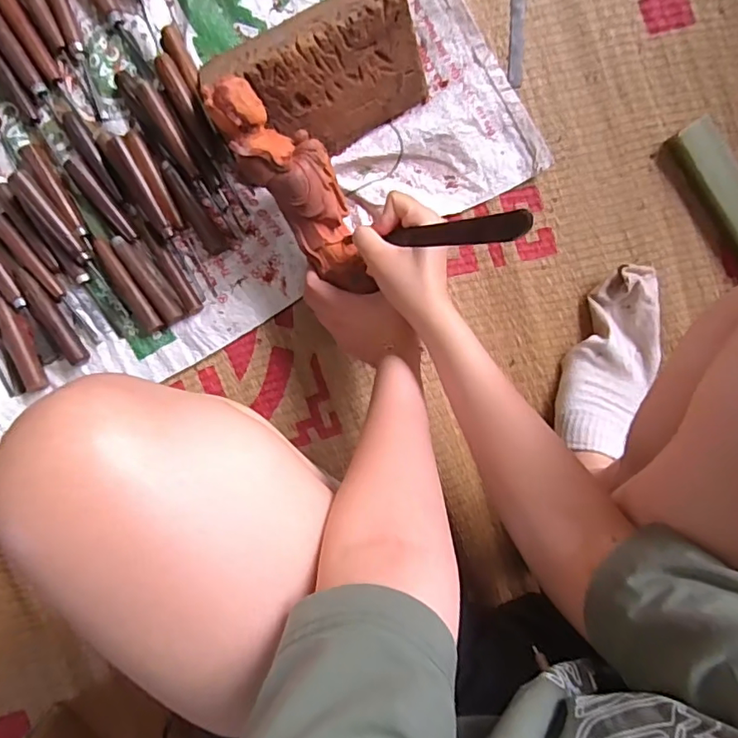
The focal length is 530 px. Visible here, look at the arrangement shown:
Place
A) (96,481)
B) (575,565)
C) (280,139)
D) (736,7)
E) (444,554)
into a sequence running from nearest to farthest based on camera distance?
(96,481) < (444,554) < (575,565) < (280,139) < (736,7)

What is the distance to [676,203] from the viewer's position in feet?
1.830

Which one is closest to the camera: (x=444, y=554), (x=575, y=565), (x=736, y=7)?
(x=444, y=554)

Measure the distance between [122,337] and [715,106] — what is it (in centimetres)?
66.9

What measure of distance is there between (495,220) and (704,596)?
0.248 meters

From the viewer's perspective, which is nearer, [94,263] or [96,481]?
[96,481]

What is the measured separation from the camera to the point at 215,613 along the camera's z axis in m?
0.268

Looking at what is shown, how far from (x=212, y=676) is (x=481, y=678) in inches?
7.36

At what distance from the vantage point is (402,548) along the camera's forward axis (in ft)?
0.943

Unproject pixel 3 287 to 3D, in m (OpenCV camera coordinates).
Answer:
(-0.400, -0.089, 0.561)

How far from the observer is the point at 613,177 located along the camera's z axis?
1.834 ft

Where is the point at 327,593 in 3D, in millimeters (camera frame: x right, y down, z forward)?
(-22, 113, 267)

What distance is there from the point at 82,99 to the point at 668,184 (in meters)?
0.622

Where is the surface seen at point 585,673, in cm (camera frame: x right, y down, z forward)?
(12.6, 17.8, 31.6)

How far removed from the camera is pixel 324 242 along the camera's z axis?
489 millimetres

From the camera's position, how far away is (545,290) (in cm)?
57.1

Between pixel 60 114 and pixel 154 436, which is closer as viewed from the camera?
pixel 154 436

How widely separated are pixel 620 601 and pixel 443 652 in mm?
108

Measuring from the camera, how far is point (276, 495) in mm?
292

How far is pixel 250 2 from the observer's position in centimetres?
53.3

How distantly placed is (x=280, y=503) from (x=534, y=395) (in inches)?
14.71

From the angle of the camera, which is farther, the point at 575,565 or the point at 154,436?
the point at 575,565

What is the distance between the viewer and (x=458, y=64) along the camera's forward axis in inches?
21.02
